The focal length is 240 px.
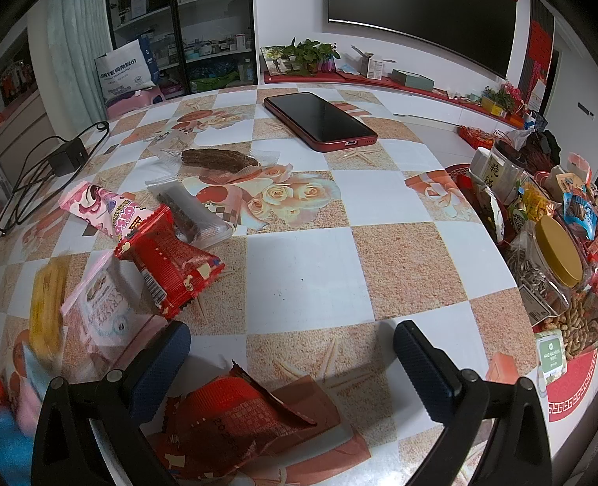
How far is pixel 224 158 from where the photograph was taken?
7.87 inches

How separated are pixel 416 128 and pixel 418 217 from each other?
1751mm

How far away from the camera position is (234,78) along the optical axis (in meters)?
1.42

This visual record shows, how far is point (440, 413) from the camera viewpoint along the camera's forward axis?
5.5 cm

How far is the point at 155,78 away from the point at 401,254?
5.540 ft

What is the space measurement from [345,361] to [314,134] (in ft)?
0.65

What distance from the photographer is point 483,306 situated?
0.12m

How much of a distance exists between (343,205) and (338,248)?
0.04m

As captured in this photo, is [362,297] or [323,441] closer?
[323,441]

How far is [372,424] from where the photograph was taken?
8.4 centimetres

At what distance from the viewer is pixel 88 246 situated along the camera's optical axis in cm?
14.3

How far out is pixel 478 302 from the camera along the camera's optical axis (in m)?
0.12

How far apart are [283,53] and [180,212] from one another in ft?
5.01

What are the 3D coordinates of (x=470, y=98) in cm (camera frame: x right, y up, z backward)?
(152.2, 130.1, -143.3)

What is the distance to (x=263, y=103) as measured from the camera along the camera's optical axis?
300mm

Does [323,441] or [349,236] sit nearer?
[323,441]

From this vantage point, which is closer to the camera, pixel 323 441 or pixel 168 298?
pixel 323 441

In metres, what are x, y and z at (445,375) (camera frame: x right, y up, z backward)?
(0.050, -0.044, -0.061)

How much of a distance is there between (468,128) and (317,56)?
132.4 cm

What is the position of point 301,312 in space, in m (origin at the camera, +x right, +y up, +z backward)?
(0.001, -0.036, -0.121)

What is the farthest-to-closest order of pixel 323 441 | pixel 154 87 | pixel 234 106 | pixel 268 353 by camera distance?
pixel 154 87
pixel 234 106
pixel 268 353
pixel 323 441

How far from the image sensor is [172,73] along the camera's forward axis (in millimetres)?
1259

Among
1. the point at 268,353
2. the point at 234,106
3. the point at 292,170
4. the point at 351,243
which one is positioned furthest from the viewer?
the point at 234,106
